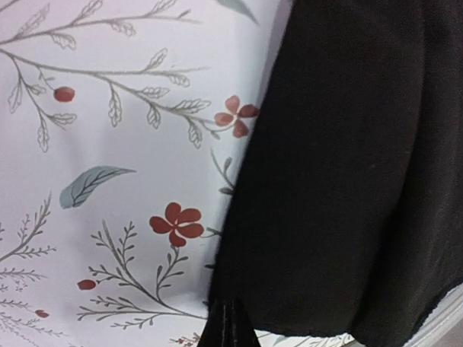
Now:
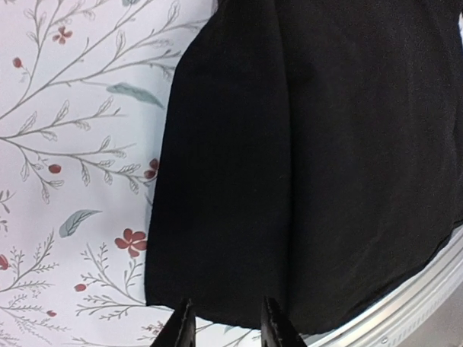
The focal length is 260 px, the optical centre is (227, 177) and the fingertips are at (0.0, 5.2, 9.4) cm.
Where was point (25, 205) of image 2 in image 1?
[10, 153]
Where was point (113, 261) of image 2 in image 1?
[142, 251]
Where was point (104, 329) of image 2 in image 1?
[117, 338]
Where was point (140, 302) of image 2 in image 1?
[175, 309]
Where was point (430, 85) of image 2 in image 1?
out of view
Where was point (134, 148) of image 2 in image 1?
[204, 74]
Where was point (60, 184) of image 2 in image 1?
[70, 120]
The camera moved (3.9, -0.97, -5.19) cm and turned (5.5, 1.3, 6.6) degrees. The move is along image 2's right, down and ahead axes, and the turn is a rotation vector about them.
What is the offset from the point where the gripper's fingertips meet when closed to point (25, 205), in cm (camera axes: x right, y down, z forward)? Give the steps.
Same point in image 1: (10, 153)
Lens distortion: too large to triangulate
Depth ~ 12.4 cm
Right of the camera ~ -12.2 cm
Down from the camera ~ 1.7 cm
From the fingertips = (right, down, depth) - fingertips = (-12.2, 1.7, 12.4) - (0.0, 5.2, 9.4) = (-12.2, -3.5, 3.0) cm
Between the fingers? no
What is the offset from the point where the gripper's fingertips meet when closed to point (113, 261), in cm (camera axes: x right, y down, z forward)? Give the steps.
Same point in image 1: (142, 251)
Lens distortion: too large to triangulate
Depth ~ 14.4 cm
Right of the camera ~ -7.0 cm
Down from the camera ~ 5.2 cm
From the fingertips = (right, down, depth) - fingertips = (-7.0, 5.2, 14.4) - (0.0, 5.2, 9.4) = (-7.0, 0.0, 5.0) cm
Between the fingers? no
